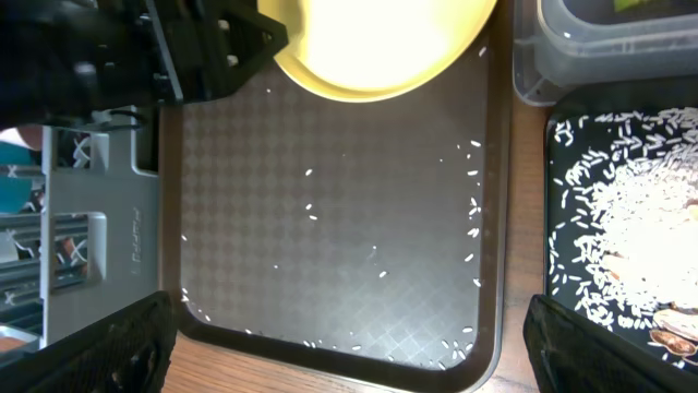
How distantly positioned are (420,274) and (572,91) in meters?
0.16

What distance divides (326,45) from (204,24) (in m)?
0.10

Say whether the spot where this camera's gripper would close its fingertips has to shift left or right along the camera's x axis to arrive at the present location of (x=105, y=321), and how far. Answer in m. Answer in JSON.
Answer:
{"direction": "left", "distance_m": 0.051}

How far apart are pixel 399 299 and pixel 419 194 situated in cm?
8.0

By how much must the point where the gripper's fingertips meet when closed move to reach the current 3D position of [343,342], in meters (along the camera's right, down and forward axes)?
(-0.002, 0.083, 0.188)

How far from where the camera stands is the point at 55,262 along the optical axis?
27.0cm

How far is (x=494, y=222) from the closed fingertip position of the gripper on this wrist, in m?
0.18

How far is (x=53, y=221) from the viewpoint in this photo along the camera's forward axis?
10.51 inches

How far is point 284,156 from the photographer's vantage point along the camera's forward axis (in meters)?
0.30

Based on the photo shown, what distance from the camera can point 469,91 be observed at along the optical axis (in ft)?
0.81

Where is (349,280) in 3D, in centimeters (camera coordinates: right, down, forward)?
(0.3, 6.7, 27.9)

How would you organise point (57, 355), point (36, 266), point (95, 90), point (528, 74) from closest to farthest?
point (57, 355) < point (95, 90) < point (528, 74) < point (36, 266)

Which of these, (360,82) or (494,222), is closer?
(494,222)

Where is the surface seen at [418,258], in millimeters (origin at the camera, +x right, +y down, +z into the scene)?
(53, 46, 260)

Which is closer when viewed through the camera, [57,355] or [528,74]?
[57,355]

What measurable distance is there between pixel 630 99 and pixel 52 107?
328 millimetres

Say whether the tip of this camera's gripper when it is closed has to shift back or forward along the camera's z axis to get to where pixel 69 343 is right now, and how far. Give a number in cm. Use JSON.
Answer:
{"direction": "back", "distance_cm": 2.7}

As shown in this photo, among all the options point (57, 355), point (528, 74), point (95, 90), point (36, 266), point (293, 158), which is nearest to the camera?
point (57, 355)

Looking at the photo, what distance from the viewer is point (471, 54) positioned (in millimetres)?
245

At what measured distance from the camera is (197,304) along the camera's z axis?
1.099 feet

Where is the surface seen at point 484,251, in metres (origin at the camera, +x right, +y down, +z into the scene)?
(0.096, 0.039, 0.243)

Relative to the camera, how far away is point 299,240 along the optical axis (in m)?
0.29

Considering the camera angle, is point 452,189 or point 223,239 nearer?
point 452,189

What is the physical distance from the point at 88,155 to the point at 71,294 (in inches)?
4.42

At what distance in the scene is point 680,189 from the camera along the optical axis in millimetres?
204

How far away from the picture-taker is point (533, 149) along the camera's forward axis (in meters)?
0.23

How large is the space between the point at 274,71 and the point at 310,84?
45 millimetres
